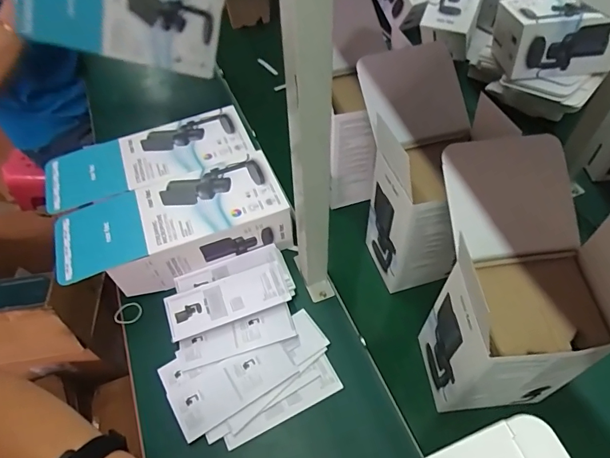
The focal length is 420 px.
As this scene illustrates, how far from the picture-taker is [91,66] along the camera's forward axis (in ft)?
3.578

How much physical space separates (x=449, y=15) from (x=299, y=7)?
80.0cm

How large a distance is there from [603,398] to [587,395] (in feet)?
0.067

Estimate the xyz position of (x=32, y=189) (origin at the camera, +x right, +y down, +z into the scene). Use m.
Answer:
(-0.841, -0.121, 1.283)

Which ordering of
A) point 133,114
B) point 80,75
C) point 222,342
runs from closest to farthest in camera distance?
point 222,342 → point 80,75 → point 133,114

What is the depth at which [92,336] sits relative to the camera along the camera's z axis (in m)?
1.143

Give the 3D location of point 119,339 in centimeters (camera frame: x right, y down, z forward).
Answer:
(-52.1, 30.9, 116.6)

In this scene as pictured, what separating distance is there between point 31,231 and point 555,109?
139.3 centimetres

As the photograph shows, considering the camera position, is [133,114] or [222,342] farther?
[133,114]

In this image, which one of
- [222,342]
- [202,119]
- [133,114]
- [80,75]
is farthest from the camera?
[133,114]

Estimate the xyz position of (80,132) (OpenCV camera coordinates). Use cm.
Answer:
(-62.7, -26.9, 116.1)

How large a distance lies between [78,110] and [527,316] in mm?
1214

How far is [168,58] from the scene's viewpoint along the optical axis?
0.903 metres

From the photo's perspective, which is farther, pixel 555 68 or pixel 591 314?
pixel 555 68

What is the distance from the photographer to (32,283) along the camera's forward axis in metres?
1.241

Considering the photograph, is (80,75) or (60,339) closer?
(60,339)

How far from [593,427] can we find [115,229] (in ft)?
2.630

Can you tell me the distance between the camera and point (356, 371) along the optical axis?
0.626 meters

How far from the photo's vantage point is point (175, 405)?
593 millimetres

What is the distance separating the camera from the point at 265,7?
1.259 m

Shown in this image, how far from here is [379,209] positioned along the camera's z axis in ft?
2.174

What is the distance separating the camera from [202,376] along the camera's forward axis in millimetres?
620

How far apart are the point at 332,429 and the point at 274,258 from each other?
0.938 ft
